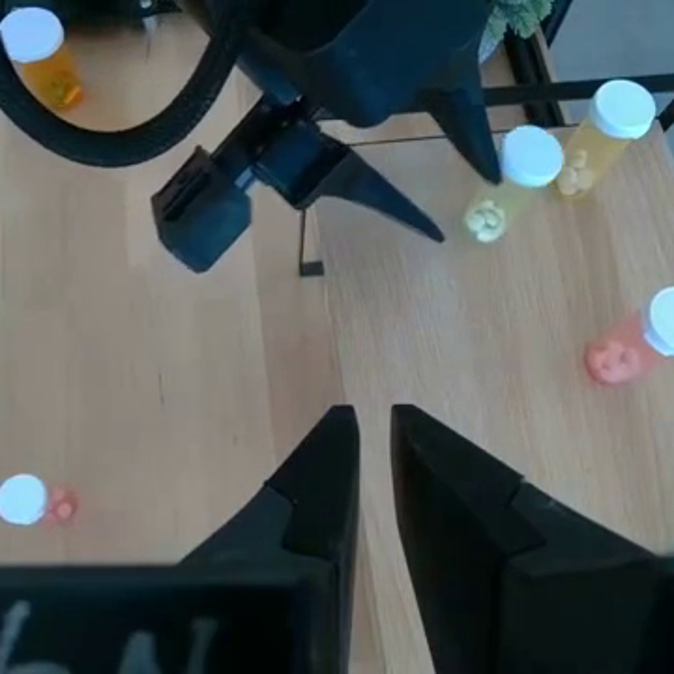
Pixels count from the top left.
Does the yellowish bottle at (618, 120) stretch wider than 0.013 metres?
yes
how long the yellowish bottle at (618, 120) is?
0.055 metres
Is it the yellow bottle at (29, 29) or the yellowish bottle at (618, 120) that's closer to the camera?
the yellowish bottle
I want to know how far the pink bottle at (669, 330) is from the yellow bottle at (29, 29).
0.464 metres
